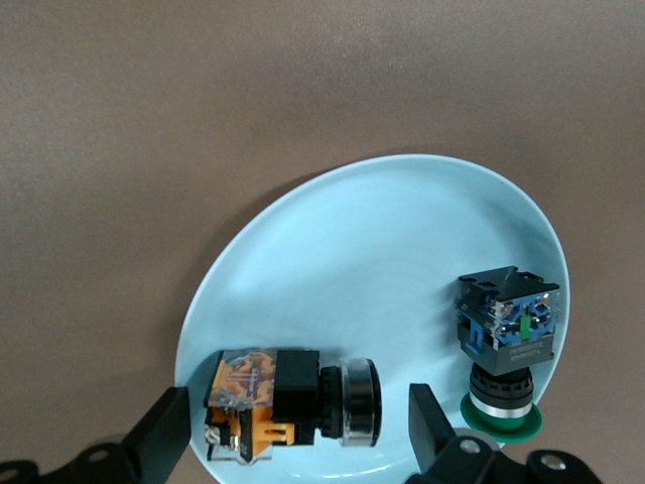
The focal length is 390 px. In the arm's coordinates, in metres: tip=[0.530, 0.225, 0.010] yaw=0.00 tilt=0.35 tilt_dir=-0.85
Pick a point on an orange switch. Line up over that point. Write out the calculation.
Orange switch: at (264, 401)
Where the gripper would land: (301, 394)
Gap right in the image: about -0.016 m
Gap up in the image: about 0.012 m
Image right, in the arm's axes = (cos(yaw), sin(yaw)) = (cos(0.00), sin(0.00)) = (1.000, 0.000)
Image up, in the arm's axes = (-sin(yaw), cos(yaw)) = (0.000, 1.000)
Move = gap right * image right + gap up * image up = -0.016 * (1.000, 0.000) + 0.012 * (0.000, 1.000) = (-0.016, 0.012) m
Target = tip + move = (0.530, 0.225) + (-0.016, 0.012) = (0.514, 0.237) m
Length of the move = sqrt((-0.016)^2 + 0.012^2) = 0.02000 m
Lined up to begin with (within 0.02 m)? 0.02000 >= 0.02, so no
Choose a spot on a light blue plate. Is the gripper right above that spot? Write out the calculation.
Light blue plate: at (374, 252)
Where the gripper would land: (301, 394)
Gap right in the image: about 0.039 m
Gap up in the image: about 0.052 m
Image right, in the arm's axes = (cos(yaw), sin(yaw)) = (cos(0.00), sin(0.00)) = (1.000, 0.000)
Image up, in the arm's axes = (-sin(yaw), cos(yaw)) = (0.000, 1.000)
Move = gap right * image right + gap up * image up = 0.039 * (1.000, 0.000) + 0.052 * (0.000, 1.000) = (0.039, 0.052) m
Target = tip + move = (0.530, 0.225) + (0.039, 0.052) = (0.569, 0.277) m
Length of the move = sqrt(0.039^2 + 0.052^2) = 0.065 m
Lined up (within 0.02 m)? 0.065 >= 0.02, so no
